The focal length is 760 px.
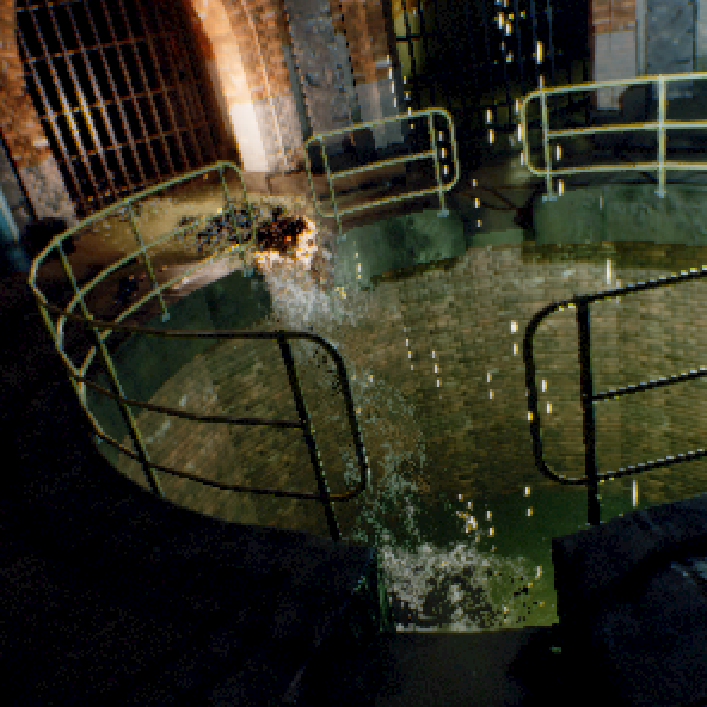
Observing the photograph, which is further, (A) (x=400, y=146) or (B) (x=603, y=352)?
(A) (x=400, y=146)

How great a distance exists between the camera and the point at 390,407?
39.0 feet

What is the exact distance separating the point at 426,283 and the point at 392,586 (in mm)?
5332

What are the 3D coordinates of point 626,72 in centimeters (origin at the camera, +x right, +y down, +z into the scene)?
(432, -428, 1240)

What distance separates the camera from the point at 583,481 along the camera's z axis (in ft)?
12.4

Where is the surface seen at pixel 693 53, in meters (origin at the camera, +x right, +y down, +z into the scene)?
(5.11, -4.37, 11.80)

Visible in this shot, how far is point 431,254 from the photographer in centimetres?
1087

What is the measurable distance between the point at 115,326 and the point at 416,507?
901cm

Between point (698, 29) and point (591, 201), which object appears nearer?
point (591, 201)

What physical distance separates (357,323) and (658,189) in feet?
14.3

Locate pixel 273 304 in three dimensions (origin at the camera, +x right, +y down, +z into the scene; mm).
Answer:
(-1027, -573, 10462)

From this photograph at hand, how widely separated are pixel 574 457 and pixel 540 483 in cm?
80

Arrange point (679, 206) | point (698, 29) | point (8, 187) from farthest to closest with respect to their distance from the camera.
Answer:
point (698, 29)
point (8, 187)
point (679, 206)

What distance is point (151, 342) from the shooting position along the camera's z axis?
8.54 metres

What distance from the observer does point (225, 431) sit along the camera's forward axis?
1023 cm

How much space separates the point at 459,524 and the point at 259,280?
5729mm

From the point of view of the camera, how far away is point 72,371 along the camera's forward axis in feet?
17.7

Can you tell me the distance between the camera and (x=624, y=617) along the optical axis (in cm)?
325

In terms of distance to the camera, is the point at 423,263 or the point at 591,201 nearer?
the point at 591,201

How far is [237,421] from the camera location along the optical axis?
164 inches

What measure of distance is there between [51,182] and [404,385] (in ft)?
19.2

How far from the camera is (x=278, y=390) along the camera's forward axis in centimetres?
1080

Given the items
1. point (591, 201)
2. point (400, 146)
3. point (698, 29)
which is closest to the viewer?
point (591, 201)
